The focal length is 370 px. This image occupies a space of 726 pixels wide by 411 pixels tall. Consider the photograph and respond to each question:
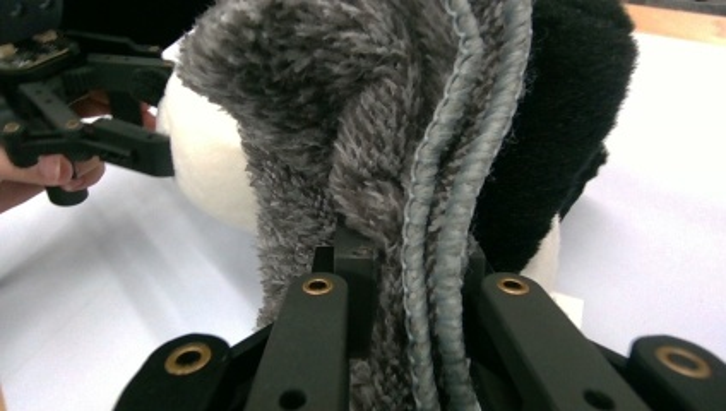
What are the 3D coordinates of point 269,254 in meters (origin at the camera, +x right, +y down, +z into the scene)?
(-0.029, 0.016, 0.118)

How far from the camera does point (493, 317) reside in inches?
2.59

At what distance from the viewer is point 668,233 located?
0.200m

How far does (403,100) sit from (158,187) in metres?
0.330

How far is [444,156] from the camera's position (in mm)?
77

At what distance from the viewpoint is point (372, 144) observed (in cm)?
8.5

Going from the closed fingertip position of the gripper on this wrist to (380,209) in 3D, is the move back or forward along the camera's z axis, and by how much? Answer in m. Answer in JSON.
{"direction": "back", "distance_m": 0.028}

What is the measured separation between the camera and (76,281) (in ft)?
1.009

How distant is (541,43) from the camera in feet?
0.307

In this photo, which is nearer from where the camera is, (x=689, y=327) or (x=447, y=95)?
(x=447, y=95)

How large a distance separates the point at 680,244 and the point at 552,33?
0.170 meters

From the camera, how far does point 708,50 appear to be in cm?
25.8

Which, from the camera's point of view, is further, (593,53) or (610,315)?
(610,315)

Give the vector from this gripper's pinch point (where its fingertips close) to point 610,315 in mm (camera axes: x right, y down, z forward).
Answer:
(117, 50, 75)

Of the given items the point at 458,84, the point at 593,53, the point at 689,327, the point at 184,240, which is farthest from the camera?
the point at 184,240

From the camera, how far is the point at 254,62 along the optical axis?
85mm

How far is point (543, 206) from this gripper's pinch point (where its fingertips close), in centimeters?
4.7

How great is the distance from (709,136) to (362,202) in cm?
25.4

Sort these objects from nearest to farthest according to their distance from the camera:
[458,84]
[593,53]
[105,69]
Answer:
[458,84] → [593,53] → [105,69]

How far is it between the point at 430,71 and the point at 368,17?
1.8 cm

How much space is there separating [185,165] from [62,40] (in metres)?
0.122

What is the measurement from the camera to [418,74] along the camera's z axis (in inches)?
3.22

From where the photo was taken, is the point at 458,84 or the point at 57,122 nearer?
the point at 458,84

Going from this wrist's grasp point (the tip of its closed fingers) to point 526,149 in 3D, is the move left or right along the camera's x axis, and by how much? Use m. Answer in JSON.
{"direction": "right", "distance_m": 0.038}

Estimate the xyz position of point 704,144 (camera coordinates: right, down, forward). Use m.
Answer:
(0.205, -0.036, 0.221)

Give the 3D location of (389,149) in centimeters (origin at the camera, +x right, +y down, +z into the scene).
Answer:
(0.6, -1.2, 8.4)

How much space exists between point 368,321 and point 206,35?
0.244 ft
